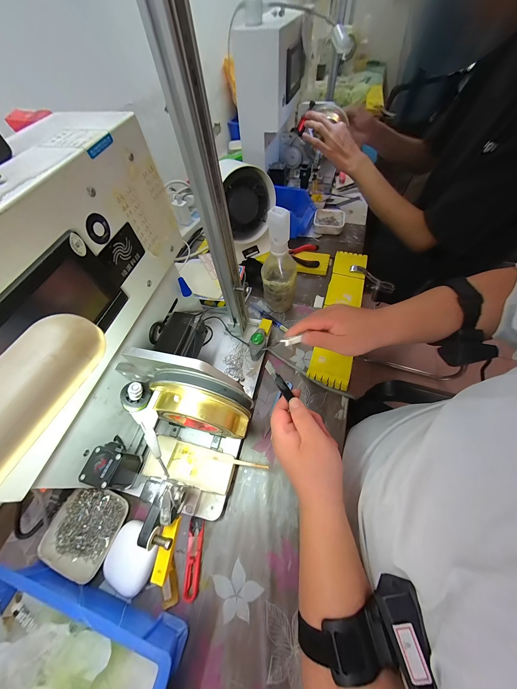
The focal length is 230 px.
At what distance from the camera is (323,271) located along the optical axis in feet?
1.855

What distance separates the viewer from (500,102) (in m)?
0.461

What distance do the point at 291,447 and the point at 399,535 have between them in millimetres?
130

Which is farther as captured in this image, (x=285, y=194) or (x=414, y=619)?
(x=285, y=194)

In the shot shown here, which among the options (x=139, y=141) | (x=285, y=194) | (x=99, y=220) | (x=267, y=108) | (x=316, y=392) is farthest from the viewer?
(x=285, y=194)

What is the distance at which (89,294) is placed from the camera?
0.727 ft

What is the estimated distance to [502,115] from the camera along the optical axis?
451 mm

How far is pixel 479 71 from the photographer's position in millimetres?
579

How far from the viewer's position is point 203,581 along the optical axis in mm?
309

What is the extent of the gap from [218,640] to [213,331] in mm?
438

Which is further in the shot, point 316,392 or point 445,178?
point 445,178

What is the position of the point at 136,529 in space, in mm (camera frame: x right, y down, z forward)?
(-165, 251, 319)

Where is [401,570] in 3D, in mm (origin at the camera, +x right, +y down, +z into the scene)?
(133, 211, 218)

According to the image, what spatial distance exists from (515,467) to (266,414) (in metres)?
0.297

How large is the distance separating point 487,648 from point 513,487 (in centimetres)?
10.6

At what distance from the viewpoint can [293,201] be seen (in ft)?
2.125

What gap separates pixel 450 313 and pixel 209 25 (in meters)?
1.644

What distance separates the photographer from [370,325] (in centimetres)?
30.6

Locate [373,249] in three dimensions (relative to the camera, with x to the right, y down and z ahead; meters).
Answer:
(0.360, -0.298, 0.736)

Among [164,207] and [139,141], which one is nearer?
[139,141]

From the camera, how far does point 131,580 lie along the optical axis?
297 mm

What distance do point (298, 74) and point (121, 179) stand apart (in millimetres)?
698

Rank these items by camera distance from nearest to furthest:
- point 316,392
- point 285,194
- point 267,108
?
point 316,392
point 267,108
point 285,194
